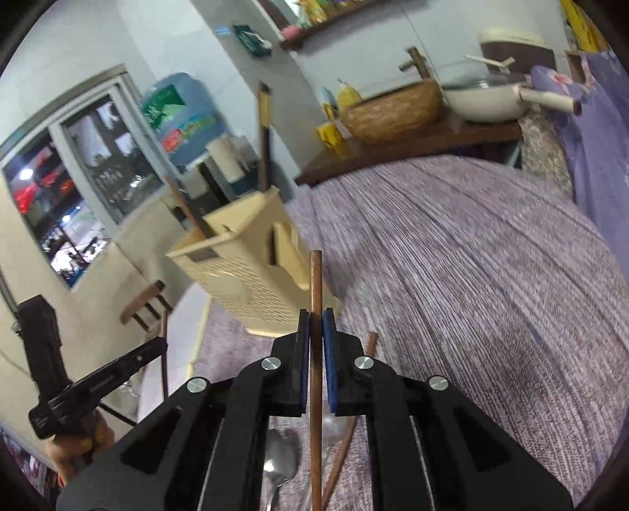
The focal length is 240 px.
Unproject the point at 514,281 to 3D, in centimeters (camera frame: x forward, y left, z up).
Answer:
(17.6, -19.6, -2.6)

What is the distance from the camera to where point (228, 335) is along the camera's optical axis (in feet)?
1.097

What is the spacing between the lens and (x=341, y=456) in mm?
142

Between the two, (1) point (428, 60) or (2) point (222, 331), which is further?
(1) point (428, 60)

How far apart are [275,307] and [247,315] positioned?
6.6cm

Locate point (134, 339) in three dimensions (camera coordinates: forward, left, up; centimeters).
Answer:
(75.8, 75.3, -35.4)

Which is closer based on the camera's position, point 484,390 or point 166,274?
point 484,390

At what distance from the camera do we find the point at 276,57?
0.825 meters

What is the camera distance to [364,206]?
1.435 ft

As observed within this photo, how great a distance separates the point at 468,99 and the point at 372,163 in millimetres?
359

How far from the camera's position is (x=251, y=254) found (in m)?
0.182

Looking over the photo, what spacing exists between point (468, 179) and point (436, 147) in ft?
0.917

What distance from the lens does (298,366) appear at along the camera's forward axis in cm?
7.7

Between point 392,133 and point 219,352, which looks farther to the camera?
point 392,133

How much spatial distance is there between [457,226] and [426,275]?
0.297 feet

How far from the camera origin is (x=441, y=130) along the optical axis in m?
0.564

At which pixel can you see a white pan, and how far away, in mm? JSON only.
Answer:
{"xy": [488, 98], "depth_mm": 383}

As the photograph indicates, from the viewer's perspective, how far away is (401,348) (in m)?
0.199

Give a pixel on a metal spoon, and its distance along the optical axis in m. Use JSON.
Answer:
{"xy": [280, 460], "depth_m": 0.147}
